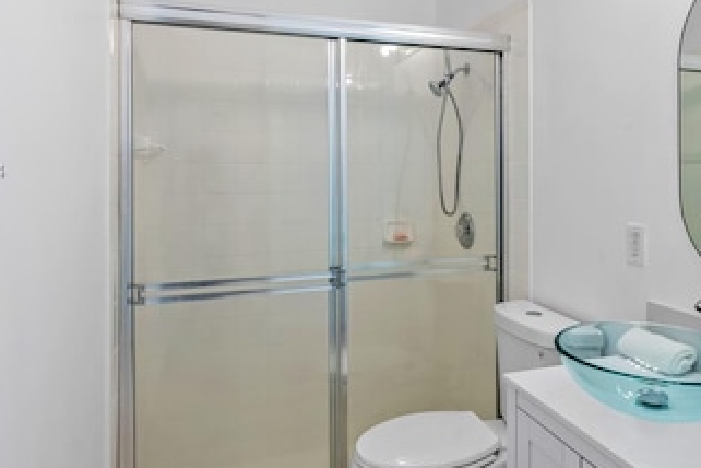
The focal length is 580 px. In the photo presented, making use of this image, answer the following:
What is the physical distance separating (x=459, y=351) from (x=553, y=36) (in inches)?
50.5

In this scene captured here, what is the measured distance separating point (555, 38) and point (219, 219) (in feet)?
4.31

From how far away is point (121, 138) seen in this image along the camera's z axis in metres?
1.94

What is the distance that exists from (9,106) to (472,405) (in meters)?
1.96

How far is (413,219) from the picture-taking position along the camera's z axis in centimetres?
228

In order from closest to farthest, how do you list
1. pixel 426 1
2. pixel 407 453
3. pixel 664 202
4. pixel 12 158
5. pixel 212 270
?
pixel 12 158
pixel 664 202
pixel 407 453
pixel 212 270
pixel 426 1

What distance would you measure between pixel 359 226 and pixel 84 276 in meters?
0.98

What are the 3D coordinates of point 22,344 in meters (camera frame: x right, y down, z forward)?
(-0.54, 0.18, 1.09)

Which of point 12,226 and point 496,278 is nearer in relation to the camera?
point 12,226

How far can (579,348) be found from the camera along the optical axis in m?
1.36

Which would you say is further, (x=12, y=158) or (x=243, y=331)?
(x=243, y=331)

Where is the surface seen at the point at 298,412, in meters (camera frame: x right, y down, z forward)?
(-0.17, 0.64, 2.25)

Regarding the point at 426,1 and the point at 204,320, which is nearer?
the point at 204,320

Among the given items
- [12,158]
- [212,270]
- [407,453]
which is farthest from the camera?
[212,270]

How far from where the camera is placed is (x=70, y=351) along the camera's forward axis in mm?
1417

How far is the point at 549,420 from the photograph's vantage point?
1.24 metres

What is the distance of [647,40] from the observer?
55.3 inches

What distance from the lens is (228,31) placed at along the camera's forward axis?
6.59 ft

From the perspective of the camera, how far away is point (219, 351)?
215 cm

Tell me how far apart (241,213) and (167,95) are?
470 mm

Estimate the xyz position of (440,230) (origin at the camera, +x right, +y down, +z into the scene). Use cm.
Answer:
(38, -2, 232)

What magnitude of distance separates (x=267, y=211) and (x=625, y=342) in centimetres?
129

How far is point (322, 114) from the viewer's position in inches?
83.4
